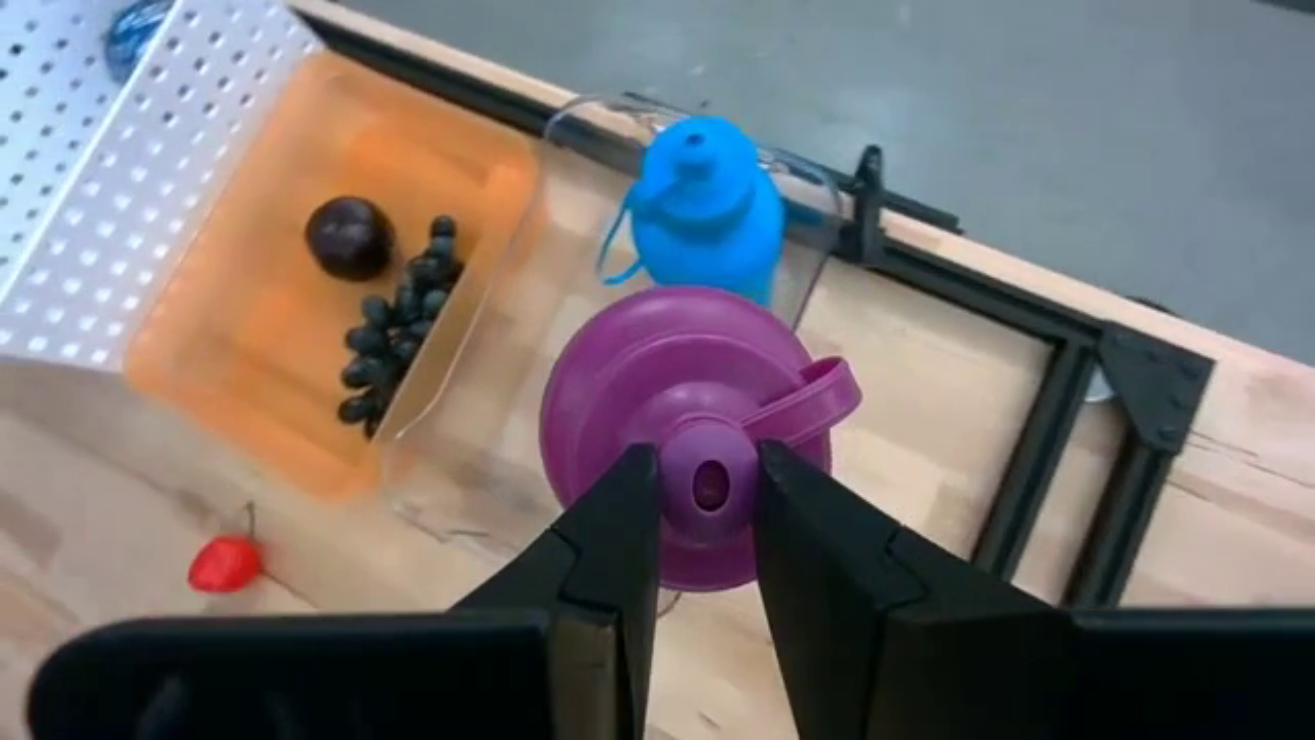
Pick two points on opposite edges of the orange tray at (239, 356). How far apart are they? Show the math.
True span ~ 26.4 cm
Edges: (238, 445), (444, 104)
Span in the image = sqrt((444 - 238)**2 + (445 - 104)**2) = 398 px
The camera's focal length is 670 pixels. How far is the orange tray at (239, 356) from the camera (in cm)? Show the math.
Depth = focal length * true span / span in the image = 670 * 26.4 / 398 = 44.4 cm
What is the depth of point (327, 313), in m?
0.486
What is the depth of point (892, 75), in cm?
135.3
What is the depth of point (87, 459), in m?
0.492
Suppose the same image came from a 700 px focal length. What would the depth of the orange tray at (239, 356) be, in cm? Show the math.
Depth = focal length * true span / span in the image = 700 * 26.4 / 398 = 46.4 cm
